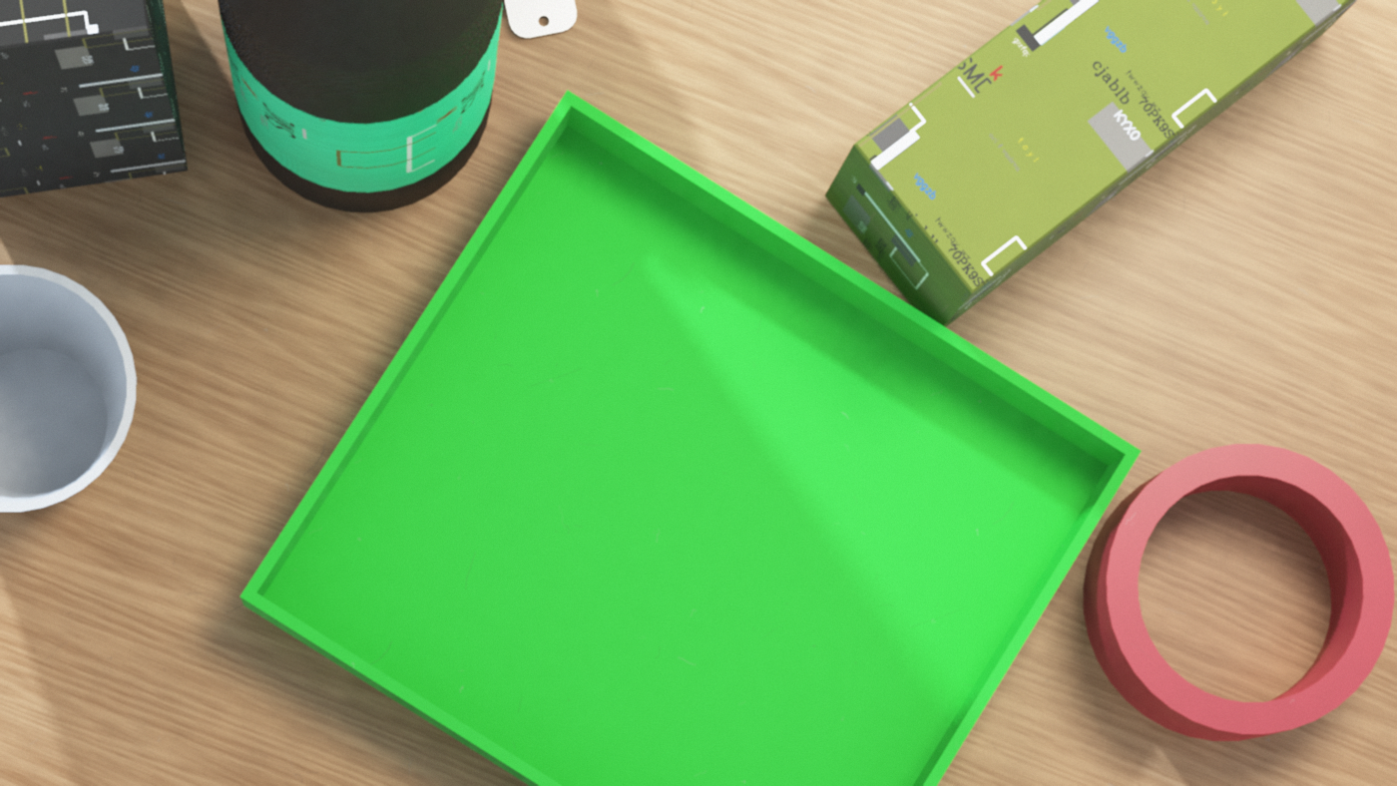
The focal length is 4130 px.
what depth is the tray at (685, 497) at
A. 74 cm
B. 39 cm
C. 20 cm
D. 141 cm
D. 141 cm

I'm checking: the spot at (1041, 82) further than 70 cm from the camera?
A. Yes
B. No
A. Yes

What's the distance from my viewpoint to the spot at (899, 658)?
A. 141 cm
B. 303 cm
A. 141 cm

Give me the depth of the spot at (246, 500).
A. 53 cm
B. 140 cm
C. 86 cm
B. 140 cm

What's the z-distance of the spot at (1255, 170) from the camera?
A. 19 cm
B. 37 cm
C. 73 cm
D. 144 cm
D. 144 cm

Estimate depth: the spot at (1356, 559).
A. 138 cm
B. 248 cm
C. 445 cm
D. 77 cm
A. 138 cm

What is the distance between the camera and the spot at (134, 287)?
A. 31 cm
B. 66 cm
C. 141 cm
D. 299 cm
C. 141 cm

